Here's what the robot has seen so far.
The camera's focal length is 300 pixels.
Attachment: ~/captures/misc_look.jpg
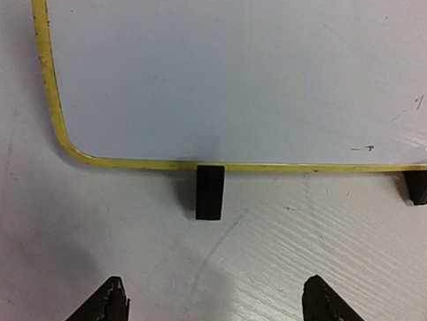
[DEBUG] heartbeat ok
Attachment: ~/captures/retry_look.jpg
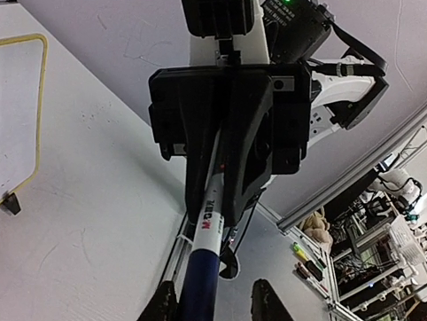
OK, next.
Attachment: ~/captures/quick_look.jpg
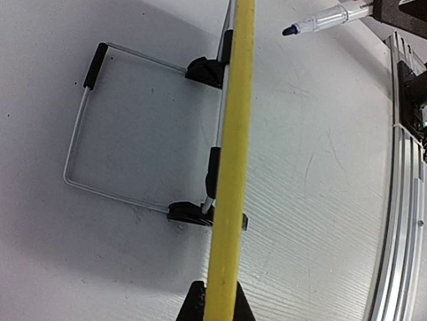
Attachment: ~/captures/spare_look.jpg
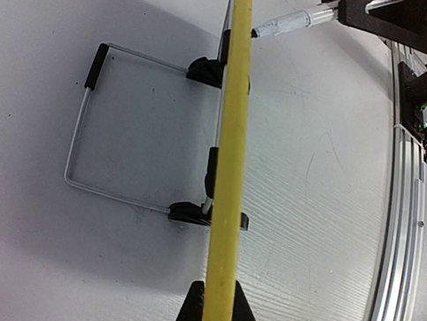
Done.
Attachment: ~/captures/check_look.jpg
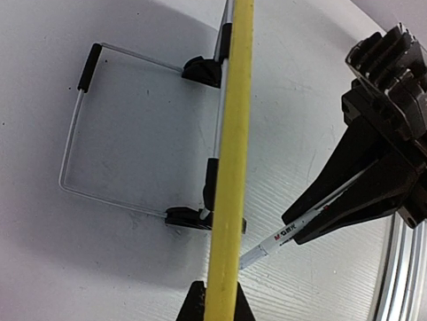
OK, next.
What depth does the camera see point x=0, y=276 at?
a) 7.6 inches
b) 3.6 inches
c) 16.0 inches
a
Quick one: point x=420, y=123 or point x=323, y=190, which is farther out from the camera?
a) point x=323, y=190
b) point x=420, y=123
a
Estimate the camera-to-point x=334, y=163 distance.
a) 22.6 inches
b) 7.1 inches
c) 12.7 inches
b
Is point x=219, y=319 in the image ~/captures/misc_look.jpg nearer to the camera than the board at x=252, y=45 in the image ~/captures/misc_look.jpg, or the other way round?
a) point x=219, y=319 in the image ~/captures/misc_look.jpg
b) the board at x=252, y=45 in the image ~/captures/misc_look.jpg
b
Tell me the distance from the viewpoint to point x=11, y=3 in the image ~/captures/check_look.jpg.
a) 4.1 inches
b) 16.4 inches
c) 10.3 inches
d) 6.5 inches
c
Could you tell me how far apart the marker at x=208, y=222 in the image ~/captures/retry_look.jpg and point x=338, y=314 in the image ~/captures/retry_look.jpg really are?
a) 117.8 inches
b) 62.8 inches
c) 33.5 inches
c
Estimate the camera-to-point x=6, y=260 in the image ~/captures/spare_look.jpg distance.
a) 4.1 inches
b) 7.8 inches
b
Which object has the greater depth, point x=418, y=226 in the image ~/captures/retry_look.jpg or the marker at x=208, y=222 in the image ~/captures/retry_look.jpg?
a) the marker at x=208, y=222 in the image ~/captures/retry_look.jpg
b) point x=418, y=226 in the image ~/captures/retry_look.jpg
b
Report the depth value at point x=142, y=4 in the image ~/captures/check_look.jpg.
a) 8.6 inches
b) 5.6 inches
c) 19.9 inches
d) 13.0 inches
d
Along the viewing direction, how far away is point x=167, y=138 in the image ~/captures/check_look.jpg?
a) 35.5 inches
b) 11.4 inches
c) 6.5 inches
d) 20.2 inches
b
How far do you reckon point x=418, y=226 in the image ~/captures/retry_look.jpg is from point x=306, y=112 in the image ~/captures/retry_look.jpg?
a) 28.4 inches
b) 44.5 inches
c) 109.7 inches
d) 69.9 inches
c
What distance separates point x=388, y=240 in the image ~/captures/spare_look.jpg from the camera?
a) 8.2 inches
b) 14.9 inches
b
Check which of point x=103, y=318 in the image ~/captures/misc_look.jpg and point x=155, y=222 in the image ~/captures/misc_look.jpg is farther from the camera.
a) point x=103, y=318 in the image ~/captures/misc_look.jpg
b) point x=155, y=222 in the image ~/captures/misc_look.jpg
b
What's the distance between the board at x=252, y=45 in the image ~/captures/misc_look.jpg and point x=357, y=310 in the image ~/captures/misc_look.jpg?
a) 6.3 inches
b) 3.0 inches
a
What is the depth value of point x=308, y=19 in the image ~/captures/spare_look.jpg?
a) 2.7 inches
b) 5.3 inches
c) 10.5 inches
b
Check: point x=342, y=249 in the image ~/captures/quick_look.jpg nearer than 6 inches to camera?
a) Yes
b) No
b
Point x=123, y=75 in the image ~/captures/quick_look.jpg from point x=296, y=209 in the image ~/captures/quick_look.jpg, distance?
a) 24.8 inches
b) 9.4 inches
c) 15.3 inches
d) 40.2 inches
b
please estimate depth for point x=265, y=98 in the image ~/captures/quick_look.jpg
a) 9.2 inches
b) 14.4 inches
b
